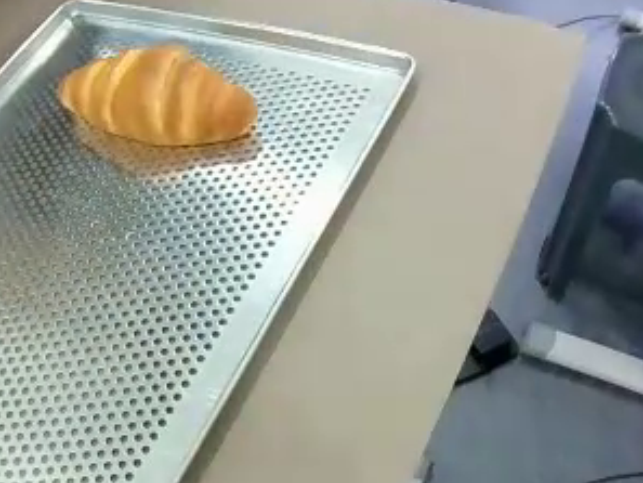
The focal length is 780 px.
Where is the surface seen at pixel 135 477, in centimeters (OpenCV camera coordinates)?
(-9.1, 11.7, 36.7)

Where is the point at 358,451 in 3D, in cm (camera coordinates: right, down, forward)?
(1.9, 10.1, 36.9)

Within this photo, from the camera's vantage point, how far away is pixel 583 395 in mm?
1298

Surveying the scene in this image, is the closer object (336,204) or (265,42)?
(336,204)

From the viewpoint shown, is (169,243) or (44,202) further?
(44,202)

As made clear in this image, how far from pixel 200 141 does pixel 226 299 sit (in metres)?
0.118

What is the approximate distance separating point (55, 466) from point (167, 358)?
0.274 feet

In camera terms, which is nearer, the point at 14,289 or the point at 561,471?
the point at 14,289

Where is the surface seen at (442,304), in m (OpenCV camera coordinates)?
(0.065, 0.033, 0.413)

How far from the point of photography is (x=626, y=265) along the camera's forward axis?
1.436 m

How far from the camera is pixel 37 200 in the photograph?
0.492 metres

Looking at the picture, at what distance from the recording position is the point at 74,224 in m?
0.474

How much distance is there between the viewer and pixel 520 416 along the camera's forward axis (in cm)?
129.1

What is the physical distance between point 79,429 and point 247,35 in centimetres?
31.1

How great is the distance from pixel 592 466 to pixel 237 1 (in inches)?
38.83

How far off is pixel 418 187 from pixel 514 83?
4.45 inches

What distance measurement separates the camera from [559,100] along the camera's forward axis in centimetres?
49.5

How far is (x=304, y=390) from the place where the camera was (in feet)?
1.281

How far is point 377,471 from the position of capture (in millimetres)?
362

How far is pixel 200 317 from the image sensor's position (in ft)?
1.385

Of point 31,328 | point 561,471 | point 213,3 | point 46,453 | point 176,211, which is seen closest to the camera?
point 46,453

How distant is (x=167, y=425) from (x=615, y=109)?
3.096 ft

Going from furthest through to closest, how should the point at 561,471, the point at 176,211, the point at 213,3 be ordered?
the point at 561,471
the point at 213,3
the point at 176,211
